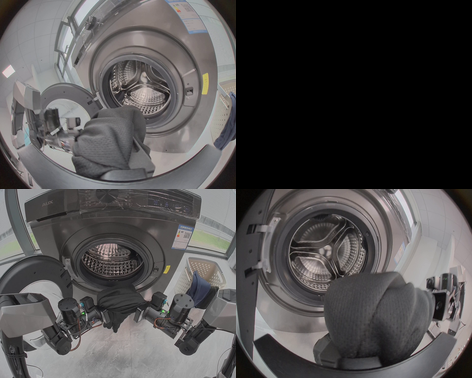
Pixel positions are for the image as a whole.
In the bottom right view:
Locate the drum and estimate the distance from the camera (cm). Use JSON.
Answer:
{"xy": [327, 250], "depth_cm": 36.1}

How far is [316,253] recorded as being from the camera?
0.342m

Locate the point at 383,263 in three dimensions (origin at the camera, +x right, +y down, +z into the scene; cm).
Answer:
(12.6, -8.7, 25.2)

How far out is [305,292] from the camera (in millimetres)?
198

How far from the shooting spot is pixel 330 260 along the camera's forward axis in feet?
1.354

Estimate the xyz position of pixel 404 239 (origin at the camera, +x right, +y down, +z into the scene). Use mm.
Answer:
(245, -211, 220)

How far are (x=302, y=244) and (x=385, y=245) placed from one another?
0.441 m

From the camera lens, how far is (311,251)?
1.062ft

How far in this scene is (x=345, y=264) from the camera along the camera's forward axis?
0.507 m

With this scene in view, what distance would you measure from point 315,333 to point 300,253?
52.7 cm

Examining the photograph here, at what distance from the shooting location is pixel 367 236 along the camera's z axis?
17.5 cm

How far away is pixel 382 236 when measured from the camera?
179mm

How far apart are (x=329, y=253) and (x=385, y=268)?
348 millimetres

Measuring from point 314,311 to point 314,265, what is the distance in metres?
0.302

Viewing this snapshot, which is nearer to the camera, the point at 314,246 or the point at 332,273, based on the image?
the point at 314,246

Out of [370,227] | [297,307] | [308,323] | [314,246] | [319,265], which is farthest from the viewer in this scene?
[319,265]

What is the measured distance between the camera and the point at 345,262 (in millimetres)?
502

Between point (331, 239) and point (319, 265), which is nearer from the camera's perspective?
point (331, 239)
